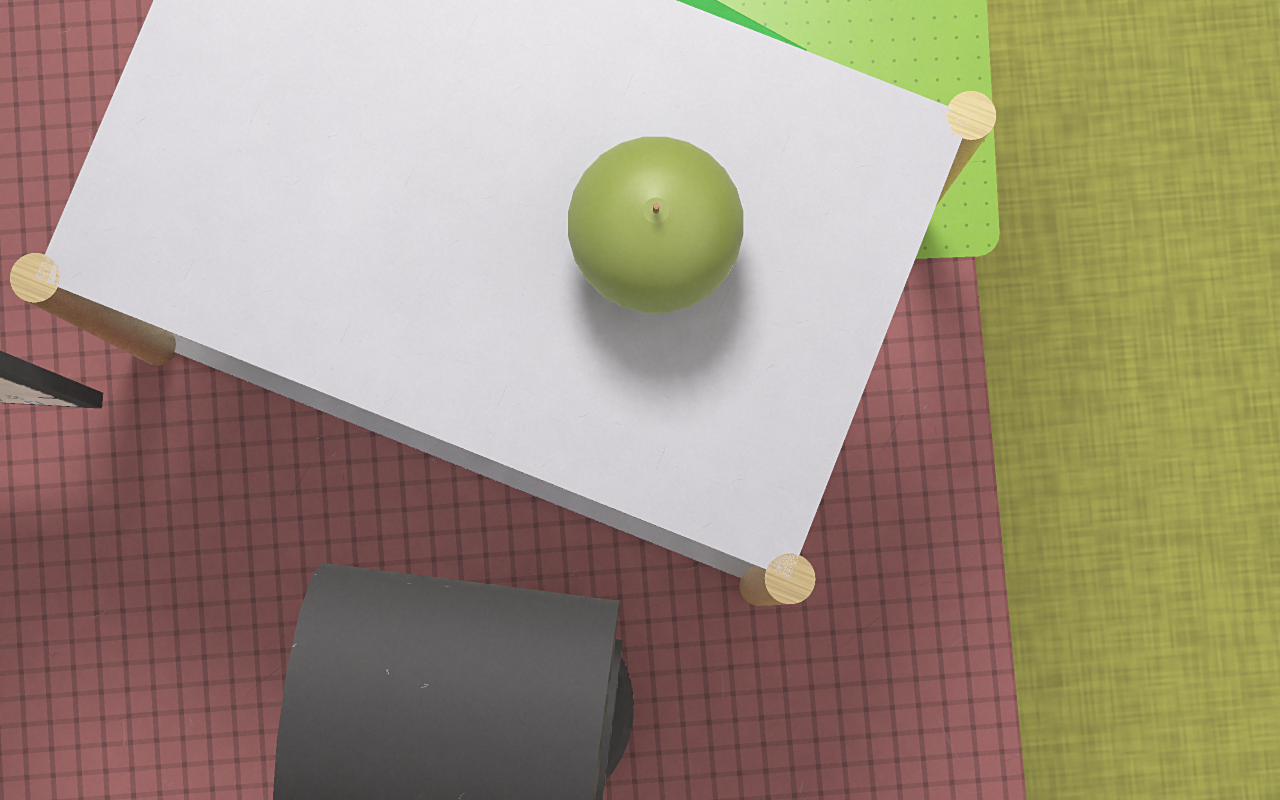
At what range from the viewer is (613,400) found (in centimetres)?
96.2

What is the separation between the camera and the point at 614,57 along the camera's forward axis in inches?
38.43

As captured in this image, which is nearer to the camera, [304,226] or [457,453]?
[304,226]

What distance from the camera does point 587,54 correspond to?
976 mm

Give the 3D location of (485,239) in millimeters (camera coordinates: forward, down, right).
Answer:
(969, -69, -66)

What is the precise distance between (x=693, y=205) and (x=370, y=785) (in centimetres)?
33.5

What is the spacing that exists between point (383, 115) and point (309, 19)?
2.10 inches

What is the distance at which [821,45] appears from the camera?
48.37 inches

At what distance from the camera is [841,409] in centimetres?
96.2

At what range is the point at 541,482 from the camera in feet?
3.940

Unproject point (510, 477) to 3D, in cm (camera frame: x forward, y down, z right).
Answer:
(120.1, 4.1, -6.9)

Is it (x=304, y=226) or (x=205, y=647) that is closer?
(x=304, y=226)

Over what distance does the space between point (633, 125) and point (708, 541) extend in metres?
0.182

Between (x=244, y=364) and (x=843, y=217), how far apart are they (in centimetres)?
38.7

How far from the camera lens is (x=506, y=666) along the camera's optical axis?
2.127 feet

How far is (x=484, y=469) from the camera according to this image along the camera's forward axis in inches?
47.30

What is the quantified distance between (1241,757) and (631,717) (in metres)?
0.828

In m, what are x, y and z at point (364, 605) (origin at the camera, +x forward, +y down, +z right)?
(0.659, 0.060, -0.081)

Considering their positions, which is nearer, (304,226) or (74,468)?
(304,226)

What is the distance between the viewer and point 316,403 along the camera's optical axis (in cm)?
120.5

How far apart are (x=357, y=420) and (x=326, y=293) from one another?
245 mm
